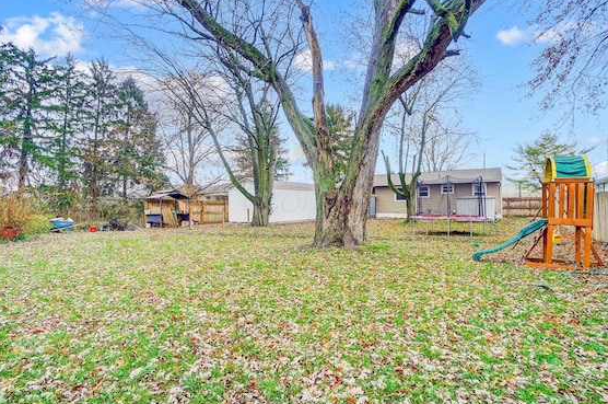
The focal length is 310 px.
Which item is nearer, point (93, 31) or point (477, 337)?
point (477, 337)

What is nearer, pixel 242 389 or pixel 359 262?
pixel 242 389

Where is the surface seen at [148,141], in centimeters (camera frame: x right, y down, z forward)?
(-1145, -443, 2324)

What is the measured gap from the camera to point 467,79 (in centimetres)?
1248

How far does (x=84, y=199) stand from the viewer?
19.6 metres

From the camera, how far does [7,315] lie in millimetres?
3764

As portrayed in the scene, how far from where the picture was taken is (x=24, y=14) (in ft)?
24.9

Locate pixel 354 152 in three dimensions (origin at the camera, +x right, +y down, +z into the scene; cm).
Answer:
(113, -108, 683)

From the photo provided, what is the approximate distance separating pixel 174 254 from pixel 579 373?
7380 mm

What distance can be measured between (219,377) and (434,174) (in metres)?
21.7

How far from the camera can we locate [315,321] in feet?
11.3

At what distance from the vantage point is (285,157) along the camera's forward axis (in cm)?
3297

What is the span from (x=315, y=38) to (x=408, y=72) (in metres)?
3.00

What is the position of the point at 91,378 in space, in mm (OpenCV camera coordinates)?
(-1698, 1409, 2535)

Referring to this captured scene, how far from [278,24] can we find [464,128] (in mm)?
13927

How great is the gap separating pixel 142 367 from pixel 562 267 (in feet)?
21.5

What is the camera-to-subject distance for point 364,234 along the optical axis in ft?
25.2

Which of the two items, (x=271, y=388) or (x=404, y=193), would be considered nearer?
(x=271, y=388)

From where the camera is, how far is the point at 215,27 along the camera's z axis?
6597 millimetres

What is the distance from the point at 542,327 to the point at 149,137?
25.1m

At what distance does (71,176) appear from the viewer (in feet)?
66.3

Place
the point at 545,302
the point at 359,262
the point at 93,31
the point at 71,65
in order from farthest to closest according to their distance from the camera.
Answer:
the point at 71,65 → the point at 93,31 → the point at 359,262 → the point at 545,302

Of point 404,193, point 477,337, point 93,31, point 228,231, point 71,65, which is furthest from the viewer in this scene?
point 71,65
